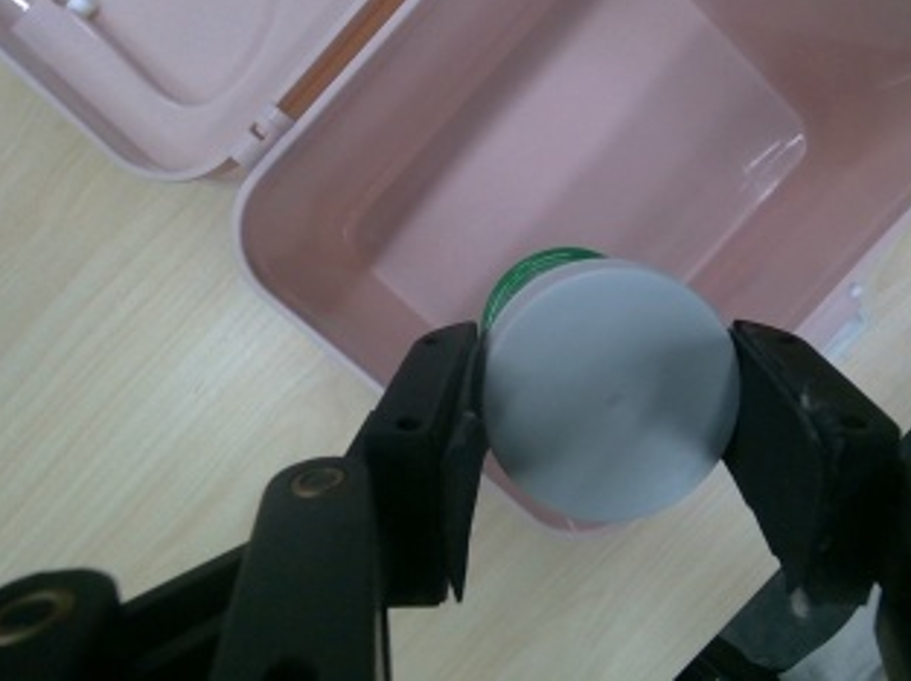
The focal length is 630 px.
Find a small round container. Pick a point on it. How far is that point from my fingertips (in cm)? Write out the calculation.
Where the fingertips would meet: pixel (598, 374), depth ≈ 11.4 cm
Small round container: pixel (609, 356), depth ≈ 9.3 cm
Forward = object depth - fingertip depth = 9.3 - 11.4 = -2.1 cm
Right of the fingertips ≈ 0.0 cm
Down from the fingertips ≈ -0.4 cm
Distance = √(forward² + right² + down²) = √((-2.1)² + 0.0² + (-0.4)²) = 2.1 cm
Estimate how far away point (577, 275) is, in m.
0.092
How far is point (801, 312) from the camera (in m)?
0.209
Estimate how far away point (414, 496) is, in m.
0.074
